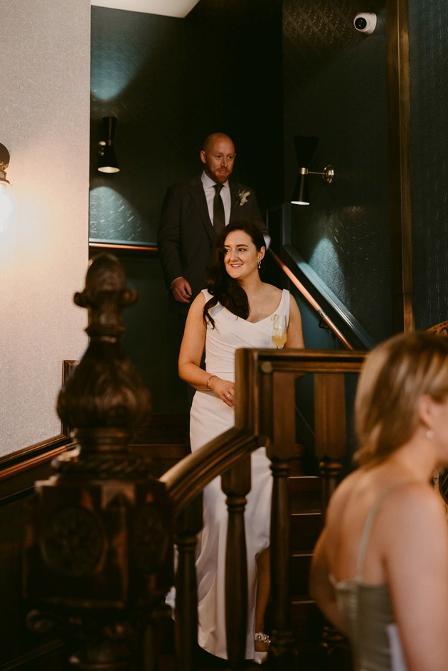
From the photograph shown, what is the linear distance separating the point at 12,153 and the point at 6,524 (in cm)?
174

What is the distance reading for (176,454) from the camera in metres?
4.87

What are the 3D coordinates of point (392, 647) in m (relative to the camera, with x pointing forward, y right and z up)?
(1.36, 0.28, -0.51)

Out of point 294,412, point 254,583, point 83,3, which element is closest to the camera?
point 294,412

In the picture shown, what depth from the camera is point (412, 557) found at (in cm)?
129

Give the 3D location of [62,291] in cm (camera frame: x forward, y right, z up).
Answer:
(399, -78, 21)

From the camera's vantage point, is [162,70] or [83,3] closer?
[83,3]

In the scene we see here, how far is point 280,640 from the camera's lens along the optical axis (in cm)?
201

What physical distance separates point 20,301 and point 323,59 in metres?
3.52

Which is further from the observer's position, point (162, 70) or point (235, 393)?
point (162, 70)

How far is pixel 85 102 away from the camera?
4101 millimetres

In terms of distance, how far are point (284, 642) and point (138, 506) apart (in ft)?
2.31

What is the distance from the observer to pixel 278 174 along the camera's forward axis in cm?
781

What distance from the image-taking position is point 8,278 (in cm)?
391

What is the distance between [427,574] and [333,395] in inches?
34.3

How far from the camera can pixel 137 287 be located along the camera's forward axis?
7260 millimetres

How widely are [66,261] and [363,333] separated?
85.3 inches

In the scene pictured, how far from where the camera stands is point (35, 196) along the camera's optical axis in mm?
3992

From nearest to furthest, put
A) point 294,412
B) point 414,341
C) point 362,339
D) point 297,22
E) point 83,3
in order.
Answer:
point 414,341 < point 294,412 < point 83,3 < point 362,339 < point 297,22

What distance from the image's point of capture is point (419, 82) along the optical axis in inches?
190

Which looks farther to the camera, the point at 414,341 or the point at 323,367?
the point at 323,367

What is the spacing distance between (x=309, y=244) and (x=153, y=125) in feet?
6.90

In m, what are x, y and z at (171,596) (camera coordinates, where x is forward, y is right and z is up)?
(3.64, -0.23, -1.15)
